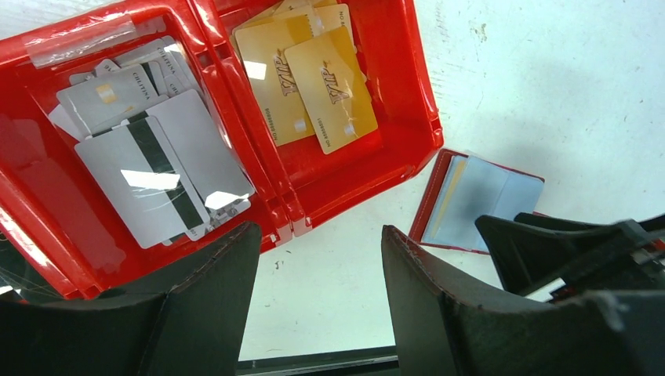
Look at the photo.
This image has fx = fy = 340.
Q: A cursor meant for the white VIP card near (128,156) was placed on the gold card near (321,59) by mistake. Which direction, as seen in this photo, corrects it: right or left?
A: left
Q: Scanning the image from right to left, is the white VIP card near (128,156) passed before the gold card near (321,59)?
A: no
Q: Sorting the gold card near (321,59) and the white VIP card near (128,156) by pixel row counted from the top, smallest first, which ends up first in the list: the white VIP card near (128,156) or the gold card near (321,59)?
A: the gold card
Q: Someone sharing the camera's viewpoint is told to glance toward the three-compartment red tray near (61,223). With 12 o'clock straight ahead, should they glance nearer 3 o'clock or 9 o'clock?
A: 9 o'clock
